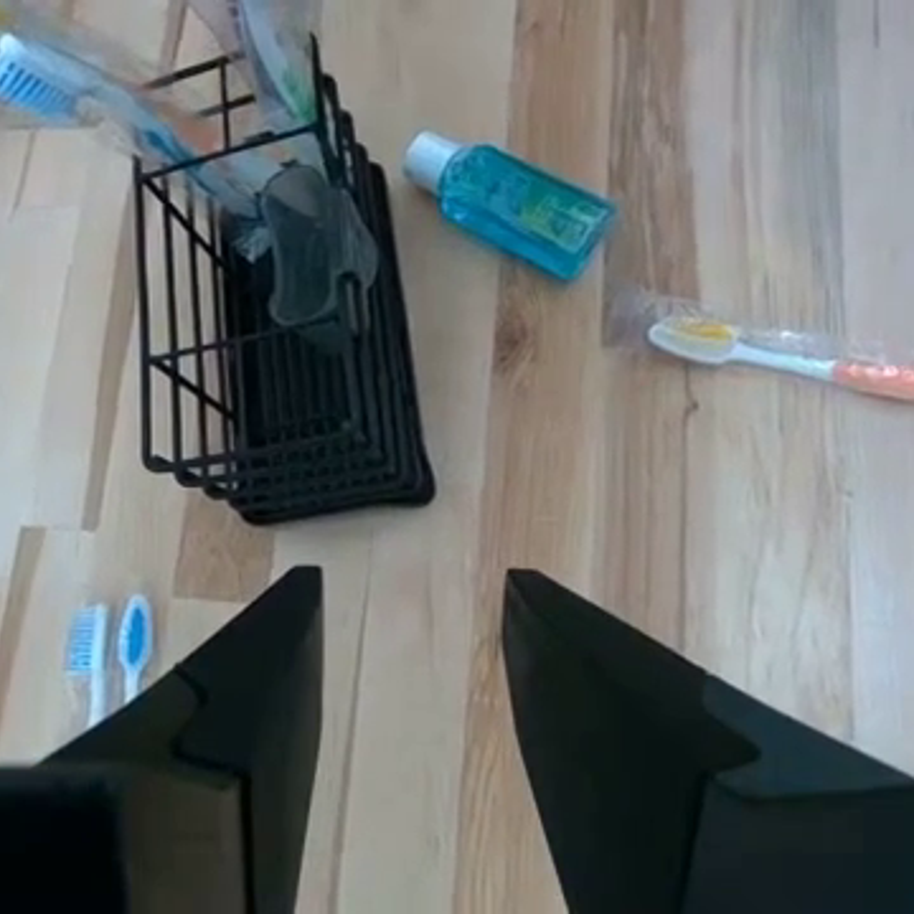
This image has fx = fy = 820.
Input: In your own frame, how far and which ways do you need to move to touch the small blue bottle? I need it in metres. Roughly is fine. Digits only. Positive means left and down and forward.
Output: [-0.06, -0.04, 0.26]
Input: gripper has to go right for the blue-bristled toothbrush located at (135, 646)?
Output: No.
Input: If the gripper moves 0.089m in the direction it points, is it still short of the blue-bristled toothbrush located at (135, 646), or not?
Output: Yes.
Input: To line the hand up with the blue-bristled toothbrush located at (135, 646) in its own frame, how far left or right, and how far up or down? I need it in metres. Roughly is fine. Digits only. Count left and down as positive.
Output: [0.10, 0.14]
